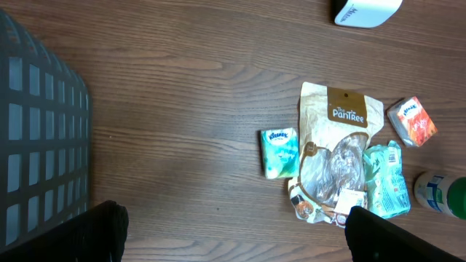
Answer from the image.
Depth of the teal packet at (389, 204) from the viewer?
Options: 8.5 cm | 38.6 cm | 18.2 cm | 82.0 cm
38.6 cm
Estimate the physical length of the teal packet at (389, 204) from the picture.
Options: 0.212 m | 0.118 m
0.118 m
